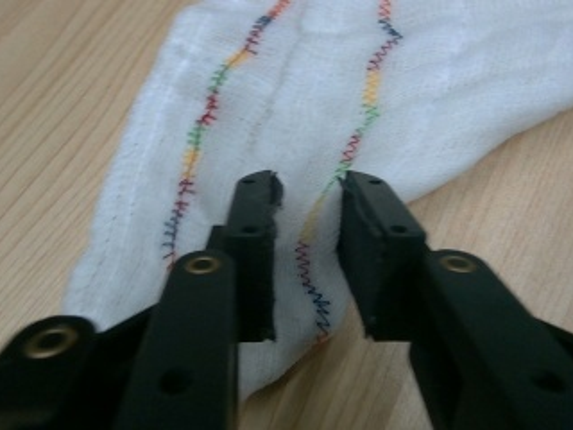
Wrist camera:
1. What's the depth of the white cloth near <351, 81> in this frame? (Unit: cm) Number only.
12.0
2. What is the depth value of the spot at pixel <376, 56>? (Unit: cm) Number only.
12.5
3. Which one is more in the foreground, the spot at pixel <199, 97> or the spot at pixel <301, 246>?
spot at pixel <301, 246>
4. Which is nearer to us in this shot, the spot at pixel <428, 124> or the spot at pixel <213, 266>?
spot at pixel <213, 266>
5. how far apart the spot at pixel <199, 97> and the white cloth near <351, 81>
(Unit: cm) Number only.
4.7
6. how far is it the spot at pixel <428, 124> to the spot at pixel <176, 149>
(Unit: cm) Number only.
7.3
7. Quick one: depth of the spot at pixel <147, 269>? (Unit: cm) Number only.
10.4
